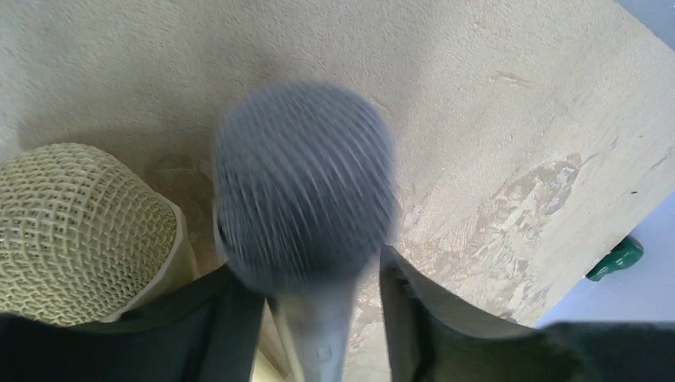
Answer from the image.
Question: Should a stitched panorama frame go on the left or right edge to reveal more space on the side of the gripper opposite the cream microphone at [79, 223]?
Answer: right

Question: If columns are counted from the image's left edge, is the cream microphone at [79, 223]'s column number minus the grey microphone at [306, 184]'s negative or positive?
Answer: negative

